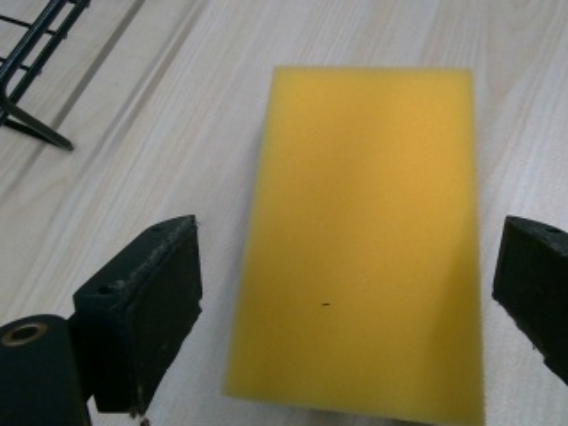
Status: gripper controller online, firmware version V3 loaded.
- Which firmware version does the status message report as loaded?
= The status message reports that firmware version V3 is loaded.
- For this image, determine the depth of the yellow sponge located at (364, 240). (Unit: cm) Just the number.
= 11.3
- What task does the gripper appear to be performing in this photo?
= Apparently preparing to grasp a sponge-like block.
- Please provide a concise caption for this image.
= Yellow foam block between dark gripper jaws
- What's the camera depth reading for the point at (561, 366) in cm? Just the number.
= 7.1
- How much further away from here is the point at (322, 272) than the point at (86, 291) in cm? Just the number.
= 4.5
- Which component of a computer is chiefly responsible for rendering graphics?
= The graphics processing unit (GPU).
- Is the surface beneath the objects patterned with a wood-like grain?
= Yes, it is.
